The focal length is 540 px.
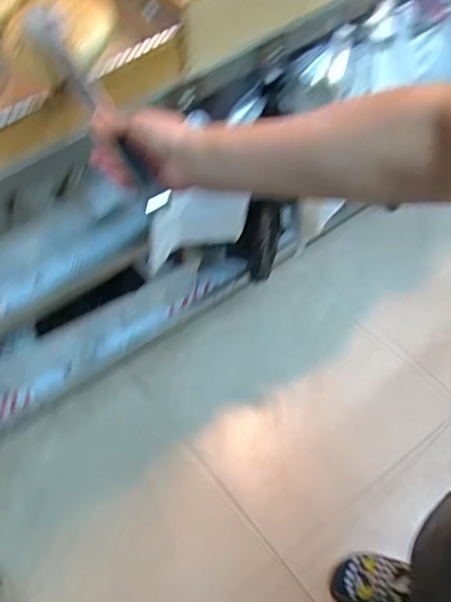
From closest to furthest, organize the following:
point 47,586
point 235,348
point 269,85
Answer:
point 269,85, point 47,586, point 235,348

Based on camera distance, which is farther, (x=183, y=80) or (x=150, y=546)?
(x=150, y=546)

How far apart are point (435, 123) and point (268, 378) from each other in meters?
1.24

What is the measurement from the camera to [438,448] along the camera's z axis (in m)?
1.33

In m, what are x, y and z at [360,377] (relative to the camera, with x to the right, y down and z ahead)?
(0.359, 0.210, 1.468)

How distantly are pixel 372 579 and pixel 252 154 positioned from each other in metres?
0.98

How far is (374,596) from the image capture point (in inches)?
42.26

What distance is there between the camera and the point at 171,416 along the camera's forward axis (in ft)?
4.62

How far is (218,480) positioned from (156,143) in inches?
36.30

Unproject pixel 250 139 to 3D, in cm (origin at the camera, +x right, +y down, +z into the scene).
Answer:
(1.9, -13.1, 46.7)

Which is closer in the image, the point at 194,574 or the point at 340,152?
the point at 340,152

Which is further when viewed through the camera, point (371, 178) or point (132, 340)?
point (132, 340)

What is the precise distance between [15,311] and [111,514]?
53.2 cm

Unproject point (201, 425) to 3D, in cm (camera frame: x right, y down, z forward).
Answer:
(-6.5, 33.9, 143.6)

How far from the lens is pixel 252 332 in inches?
61.39

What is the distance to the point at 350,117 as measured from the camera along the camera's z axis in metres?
0.42

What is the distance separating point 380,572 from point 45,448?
79.2 centimetres

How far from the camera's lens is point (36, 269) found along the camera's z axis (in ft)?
3.11

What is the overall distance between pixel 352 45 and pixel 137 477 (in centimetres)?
100.8

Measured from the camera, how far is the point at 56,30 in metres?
0.60

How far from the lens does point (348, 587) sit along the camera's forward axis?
3.559 feet

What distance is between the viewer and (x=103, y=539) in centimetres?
116.5

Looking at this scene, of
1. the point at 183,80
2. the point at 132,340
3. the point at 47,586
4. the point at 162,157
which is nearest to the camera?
the point at 162,157
